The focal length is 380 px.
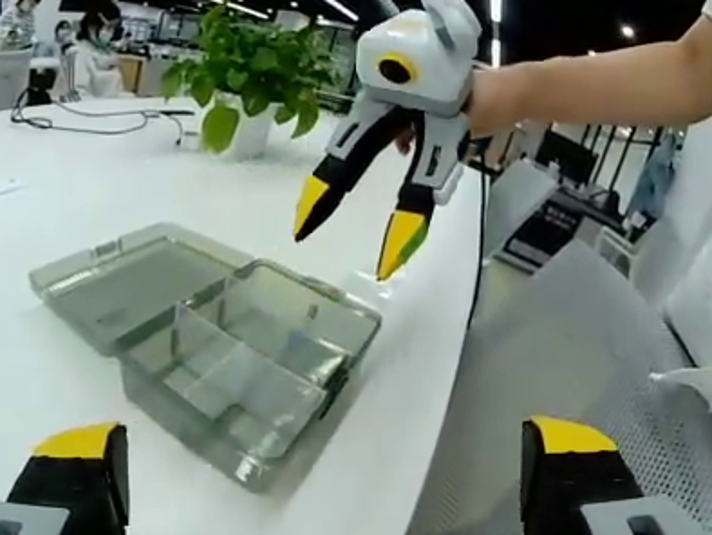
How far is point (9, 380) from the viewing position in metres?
0.16

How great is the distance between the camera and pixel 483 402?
0.30 m

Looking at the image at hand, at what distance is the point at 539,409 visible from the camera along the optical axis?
0.24 metres

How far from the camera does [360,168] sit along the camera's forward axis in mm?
285

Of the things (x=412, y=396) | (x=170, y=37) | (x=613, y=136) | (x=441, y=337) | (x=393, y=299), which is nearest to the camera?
(x=412, y=396)

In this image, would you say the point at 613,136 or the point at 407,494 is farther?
the point at 613,136

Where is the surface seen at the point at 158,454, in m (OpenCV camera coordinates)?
(-0.110, 0.108, 0.176)

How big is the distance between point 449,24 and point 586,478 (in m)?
0.24

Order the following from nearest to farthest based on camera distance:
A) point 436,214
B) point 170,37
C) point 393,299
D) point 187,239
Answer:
point 187,239 → point 393,299 → point 436,214 → point 170,37

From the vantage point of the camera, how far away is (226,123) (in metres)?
0.62

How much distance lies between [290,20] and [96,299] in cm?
595.6

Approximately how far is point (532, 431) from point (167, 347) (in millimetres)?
219

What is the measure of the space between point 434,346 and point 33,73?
3.13 meters

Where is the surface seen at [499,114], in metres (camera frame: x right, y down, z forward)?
(0.118, -0.122, 0.276)

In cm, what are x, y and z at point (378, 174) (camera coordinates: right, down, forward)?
(5.9, -23.6, 94.8)

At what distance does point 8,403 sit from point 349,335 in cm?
25.6

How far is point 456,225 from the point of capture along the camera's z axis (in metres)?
0.77

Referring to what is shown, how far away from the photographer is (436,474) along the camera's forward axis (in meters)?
0.24

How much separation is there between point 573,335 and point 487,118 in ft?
0.61

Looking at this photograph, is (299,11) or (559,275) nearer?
(559,275)

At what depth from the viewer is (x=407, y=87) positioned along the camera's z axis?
0.782ft

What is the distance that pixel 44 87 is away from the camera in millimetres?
1839

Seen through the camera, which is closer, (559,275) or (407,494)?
(407,494)
